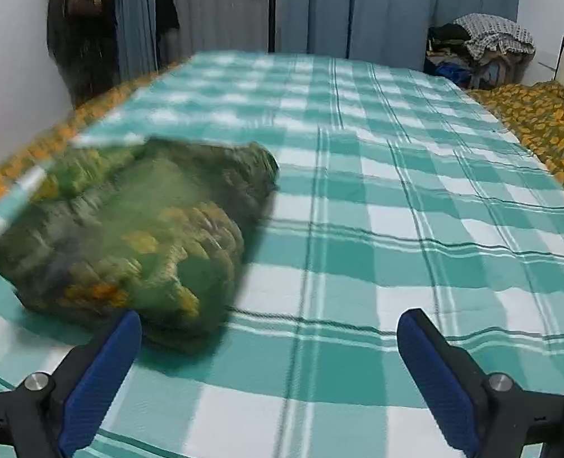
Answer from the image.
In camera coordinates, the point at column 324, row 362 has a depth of 32.3 cm.
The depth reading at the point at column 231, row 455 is 23.9 cm.
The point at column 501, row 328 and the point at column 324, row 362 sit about 23.2 cm from each other.
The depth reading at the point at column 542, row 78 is 156.8 cm.
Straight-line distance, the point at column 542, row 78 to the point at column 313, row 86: 166.1 cm.
